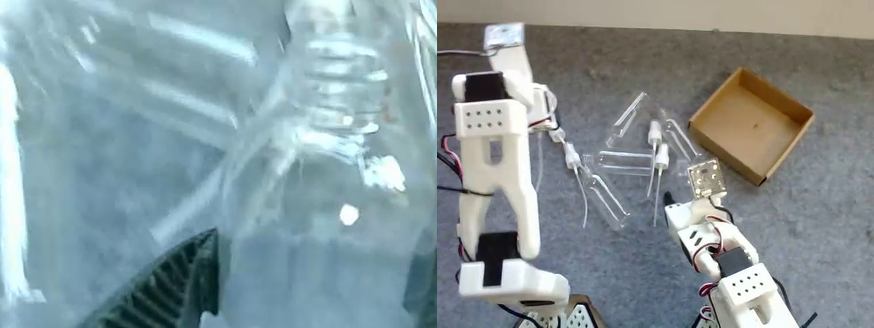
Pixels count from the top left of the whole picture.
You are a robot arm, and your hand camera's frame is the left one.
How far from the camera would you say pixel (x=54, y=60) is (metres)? 0.233 metres
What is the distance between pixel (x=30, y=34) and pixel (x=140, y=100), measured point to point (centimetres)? 6.6 centimetres
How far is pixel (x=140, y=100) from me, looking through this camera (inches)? 8.5 inches
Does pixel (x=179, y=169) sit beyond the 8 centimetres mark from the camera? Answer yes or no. Yes
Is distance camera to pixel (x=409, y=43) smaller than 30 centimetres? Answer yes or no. Yes
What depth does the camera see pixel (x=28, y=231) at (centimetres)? 19.9 centimetres
